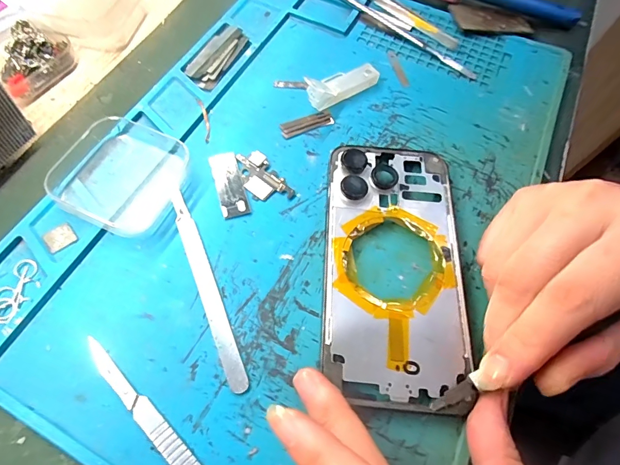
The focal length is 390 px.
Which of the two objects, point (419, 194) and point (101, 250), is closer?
point (101, 250)

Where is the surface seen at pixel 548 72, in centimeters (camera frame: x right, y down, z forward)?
(17.1, -11.6, 29.6)

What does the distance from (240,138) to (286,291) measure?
0.341ft

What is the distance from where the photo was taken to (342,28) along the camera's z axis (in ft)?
0.98

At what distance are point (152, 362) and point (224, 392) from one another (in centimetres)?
3.7

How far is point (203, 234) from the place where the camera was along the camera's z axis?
0.21 metres

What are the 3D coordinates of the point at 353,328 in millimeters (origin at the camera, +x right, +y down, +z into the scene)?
(21, 47, 190)

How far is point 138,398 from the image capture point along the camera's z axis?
169mm

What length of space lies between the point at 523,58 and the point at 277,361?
0.29m

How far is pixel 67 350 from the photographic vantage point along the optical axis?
0.17m

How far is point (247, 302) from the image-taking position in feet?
0.65

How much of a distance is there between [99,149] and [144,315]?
0.11m

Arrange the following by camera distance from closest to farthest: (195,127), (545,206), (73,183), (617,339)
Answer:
(617,339) < (545,206) < (73,183) < (195,127)

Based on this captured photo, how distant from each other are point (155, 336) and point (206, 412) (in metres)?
0.04

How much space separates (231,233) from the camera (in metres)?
0.21

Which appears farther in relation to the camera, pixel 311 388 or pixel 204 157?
pixel 204 157

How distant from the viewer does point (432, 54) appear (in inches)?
11.67

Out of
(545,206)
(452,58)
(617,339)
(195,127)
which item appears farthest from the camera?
(452,58)

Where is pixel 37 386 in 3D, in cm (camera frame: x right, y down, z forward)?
(-12.3, 7.0, 16.7)

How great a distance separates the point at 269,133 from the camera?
24.8cm

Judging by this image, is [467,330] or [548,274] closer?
[548,274]

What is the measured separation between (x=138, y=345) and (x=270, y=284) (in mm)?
70

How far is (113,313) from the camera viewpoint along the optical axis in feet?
0.61
